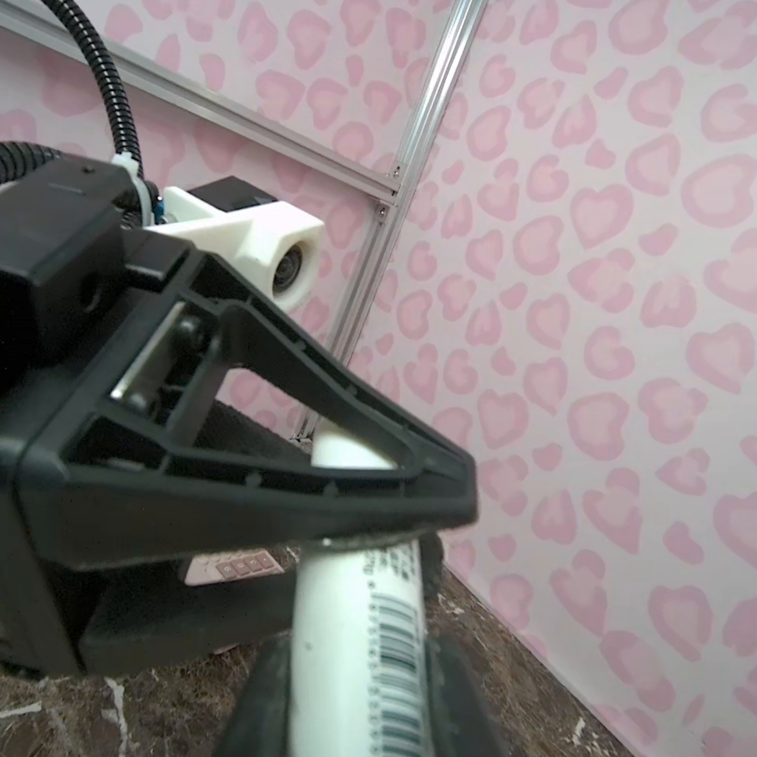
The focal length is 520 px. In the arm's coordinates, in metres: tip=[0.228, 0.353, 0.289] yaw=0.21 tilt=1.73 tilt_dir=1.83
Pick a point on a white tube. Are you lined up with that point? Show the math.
White tube: pixel (358, 671)
Where the gripper would land, going straight down: (345, 630)
Error right in the picture: about 0.001 m
Error up in the picture: about -0.010 m
Picture right, in the arm's axes = (cos(yaw), sin(yaw)) = (cos(0.21), sin(0.21)) = (0.978, 0.208)
Picture up, in the arm's axes = (-sin(yaw), cos(yaw)) = (-0.208, 0.978)
Move = error right * picture right + error up * picture up = 0.001 * (0.978, 0.208) + (-0.010) * (-0.208, 0.978) = (0.003, -0.010) m
New position = tip + move = (0.228, 0.353) + (0.003, -0.010) = (0.231, 0.343) m
Length of the move = sqrt(0.003^2 + (-0.010)^2) = 0.010 m
Lined up (within 0.02 m)? 0.010 < 0.02, so yes
